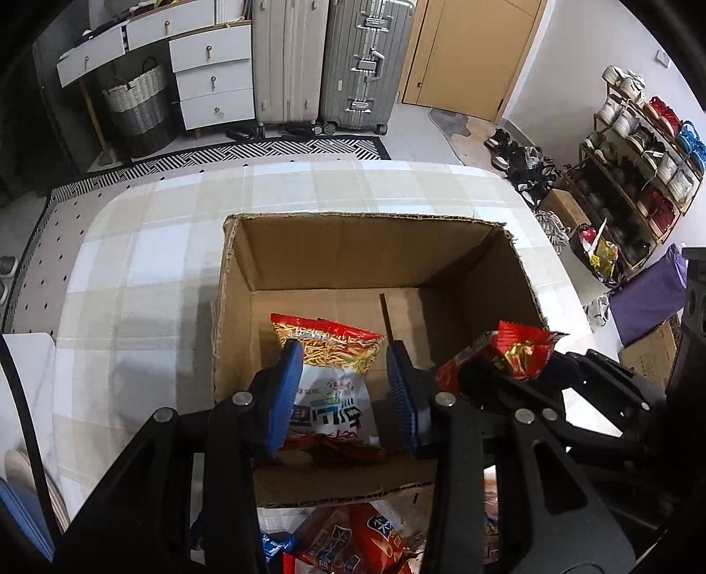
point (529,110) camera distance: 1766 mm
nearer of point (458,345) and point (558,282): point (458,345)
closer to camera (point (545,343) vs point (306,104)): point (545,343)
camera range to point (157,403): 187 mm
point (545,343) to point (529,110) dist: 2825 mm
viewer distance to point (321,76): 1123 mm
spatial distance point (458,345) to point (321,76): 1440 mm
